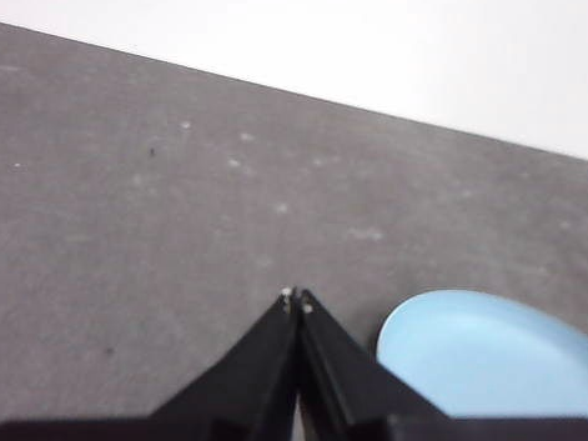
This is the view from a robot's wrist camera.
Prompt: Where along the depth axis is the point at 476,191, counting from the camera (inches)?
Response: Depth: 26.2 inches.

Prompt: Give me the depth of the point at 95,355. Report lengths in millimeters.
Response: It's about 300 millimeters away.

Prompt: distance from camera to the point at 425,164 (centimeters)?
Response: I'd estimate 69.4 centimeters.

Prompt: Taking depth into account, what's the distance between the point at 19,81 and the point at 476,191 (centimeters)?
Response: Roughly 50.7 centimeters.

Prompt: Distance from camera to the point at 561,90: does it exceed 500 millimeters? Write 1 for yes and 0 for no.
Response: 1

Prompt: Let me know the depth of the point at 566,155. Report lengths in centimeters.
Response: Somewhere near 92.0 centimeters.

